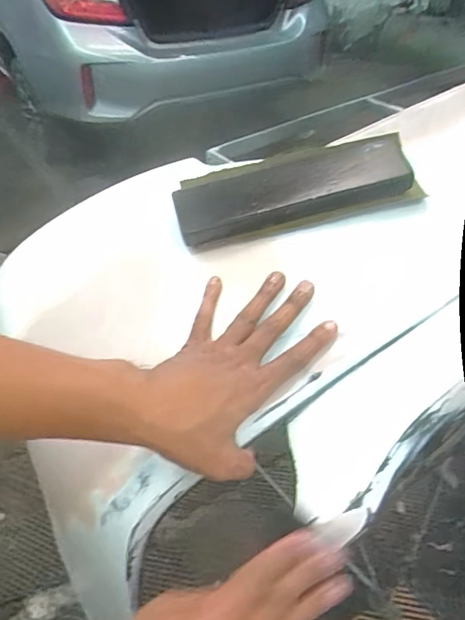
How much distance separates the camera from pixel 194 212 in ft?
1.491

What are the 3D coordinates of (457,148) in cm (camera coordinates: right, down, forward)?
(25.2, -18.1, 54.5)

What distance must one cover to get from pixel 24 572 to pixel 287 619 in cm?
113.9

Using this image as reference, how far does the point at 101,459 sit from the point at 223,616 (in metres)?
0.183

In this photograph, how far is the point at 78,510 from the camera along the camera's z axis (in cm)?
46.0

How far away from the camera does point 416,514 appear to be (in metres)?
1.231

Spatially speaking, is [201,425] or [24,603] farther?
[24,603]

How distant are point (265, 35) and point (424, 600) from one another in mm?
2360

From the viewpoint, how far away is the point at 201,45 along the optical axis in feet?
7.095

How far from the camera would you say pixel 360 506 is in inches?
14.17

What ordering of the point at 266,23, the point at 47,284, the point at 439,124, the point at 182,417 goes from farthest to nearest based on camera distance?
the point at 266,23 > the point at 47,284 > the point at 439,124 > the point at 182,417

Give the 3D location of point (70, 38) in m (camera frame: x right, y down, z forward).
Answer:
(-0.665, -1.114, 1.993)

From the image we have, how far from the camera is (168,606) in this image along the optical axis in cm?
31.0

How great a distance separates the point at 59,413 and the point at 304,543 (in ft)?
0.640

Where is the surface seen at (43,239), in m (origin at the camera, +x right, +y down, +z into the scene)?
(-0.245, -0.091, 0.630)

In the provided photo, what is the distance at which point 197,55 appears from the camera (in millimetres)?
2122

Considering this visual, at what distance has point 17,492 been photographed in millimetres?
1356

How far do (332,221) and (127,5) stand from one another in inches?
77.65

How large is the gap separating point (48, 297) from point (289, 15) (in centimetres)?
217.6

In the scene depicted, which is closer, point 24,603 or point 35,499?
point 24,603

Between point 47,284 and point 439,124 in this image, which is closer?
point 439,124

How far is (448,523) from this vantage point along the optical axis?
1237 millimetres

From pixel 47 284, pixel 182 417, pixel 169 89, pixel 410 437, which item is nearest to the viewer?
pixel 182 417
